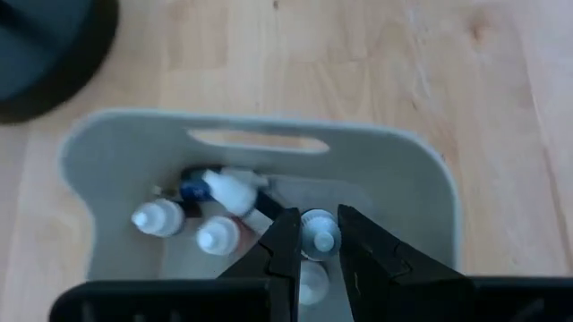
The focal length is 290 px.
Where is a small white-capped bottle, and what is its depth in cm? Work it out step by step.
Position in the image: (158, 218)
Edge pixels: (137, 210), (182, 225)
Apparent span = sqrt((182 - 137)**2 + (225 - 210)**2) = 47 px
Physical span ~ 2.1 cm
Depth = focal length * physical span / apparent span = 290 * 2.1 / 47 = 13.0 cm
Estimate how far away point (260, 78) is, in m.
0.186
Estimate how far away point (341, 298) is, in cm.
15.3
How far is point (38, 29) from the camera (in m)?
0.181
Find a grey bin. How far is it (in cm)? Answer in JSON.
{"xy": [130, 147], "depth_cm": 11.6}
